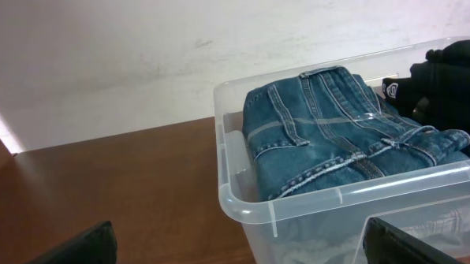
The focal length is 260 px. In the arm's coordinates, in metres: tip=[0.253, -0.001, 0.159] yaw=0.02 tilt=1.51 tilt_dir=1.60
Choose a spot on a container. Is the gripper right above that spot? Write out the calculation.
Container: pixel (241, 209)
Going straight down, the gripper lands: below the picture
Error right in the picture ≈ -0.009 m
Error up in the picture ≈ 0.073 m
Picture right, in the arm's axes = (cos(yaw), sin(yaw)) = (cos(0.02), sin(0.02)) = (1.000, 0.020)
Picture up, in the arm's axes = (-sin(yaw), cos(yaw)) = (-0.020, 1.000)
Move = error right · picture right + error up · picture up = -0.009 · (1.000, 0.020) + 0.073 · (-0.020, 1.000) = (-0.010, 0.073) m
Target = tip + move = (0.253, -0.001) + (-0.010, 0.073) = (0.243, 0.072) m
Distance to move = √((-0.010)² + 0.073²) = 0.074 m
Lined up (within 0.02 m)? 0.074 ≥ 0.02, so no
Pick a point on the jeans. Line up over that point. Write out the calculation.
Jeans: pixel (335, 150)
Going straight down, the gripper lands: below the picture
Error right in the picture ≈ 0.080 m
Error up in the picture ≈ 0.136 m
Picture right, in the arm's axes = (cos(yaw), sin(yaw)) = (cos(0.02), sin(0.02)) = (1.000, 0.020)
Picture up, in the arm's axes = (-sin(yaw), cos(yaw)) = (-0.020, 1.000)
Move = error right · picture right + error up · picture up = 0.080 · (1.000, 0.020) + 0.136 · (-0.020, 1.000) = (0.077, 0.138) m
Target = tip + move = (0.253, -0.001) + (0.077, 0.138) = (0.330, 0.137) m
Distance to move = √(0.077² + 0.138²) = 0.158 m
Already lined up (within 0.02 m)? 0.158 ≥ 0.02, so no
